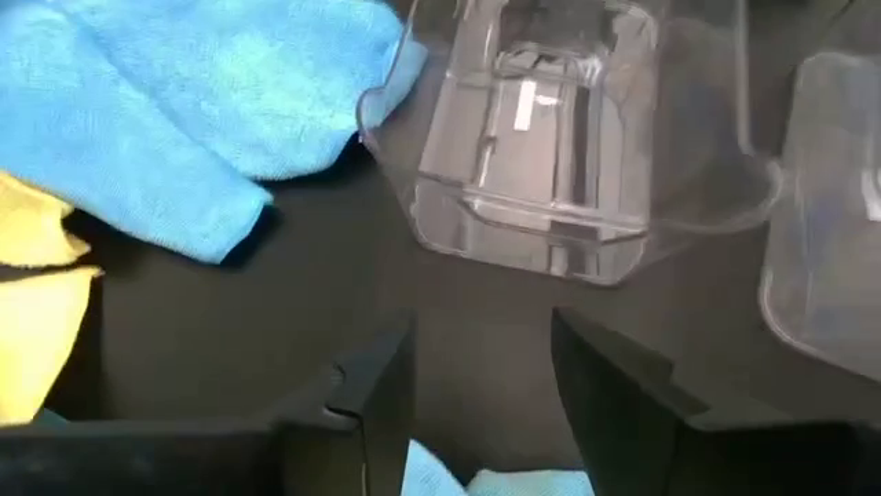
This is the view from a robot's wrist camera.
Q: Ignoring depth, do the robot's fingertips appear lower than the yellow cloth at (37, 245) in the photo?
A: Yes.
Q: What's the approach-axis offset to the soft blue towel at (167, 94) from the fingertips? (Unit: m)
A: I'd say 0.193 m.
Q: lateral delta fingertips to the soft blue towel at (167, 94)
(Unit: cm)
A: 18.1 cm to the left, approximately.
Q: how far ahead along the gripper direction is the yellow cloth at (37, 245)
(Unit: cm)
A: Something like 14.1 cm.
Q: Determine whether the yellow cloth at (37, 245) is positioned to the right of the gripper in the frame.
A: no
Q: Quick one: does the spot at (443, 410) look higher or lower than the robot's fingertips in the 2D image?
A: The spot at (443, 410) is lower in the 2D image.
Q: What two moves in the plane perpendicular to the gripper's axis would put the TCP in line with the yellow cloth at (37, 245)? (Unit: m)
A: Go 0.242 m to the left and 0.030 m down.
